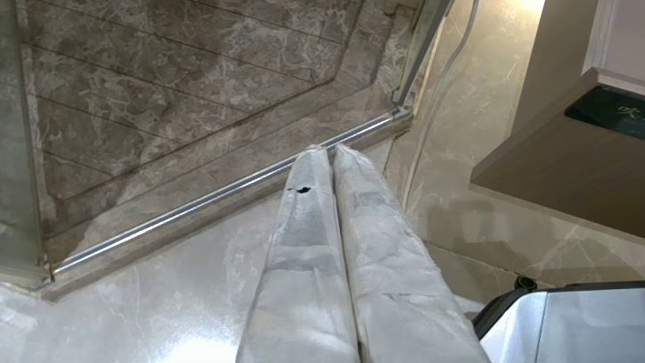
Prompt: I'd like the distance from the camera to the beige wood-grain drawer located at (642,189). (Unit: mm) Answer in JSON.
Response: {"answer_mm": 422}

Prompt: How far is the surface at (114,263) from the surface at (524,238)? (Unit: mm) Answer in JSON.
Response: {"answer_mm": 551}

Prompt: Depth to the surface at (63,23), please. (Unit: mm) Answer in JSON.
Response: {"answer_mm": 754}

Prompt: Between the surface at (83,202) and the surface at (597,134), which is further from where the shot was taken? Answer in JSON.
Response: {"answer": "surface at (83,202)"}

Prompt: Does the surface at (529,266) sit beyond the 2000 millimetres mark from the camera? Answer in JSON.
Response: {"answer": false}

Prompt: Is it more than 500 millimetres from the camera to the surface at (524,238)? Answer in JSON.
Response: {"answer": true}

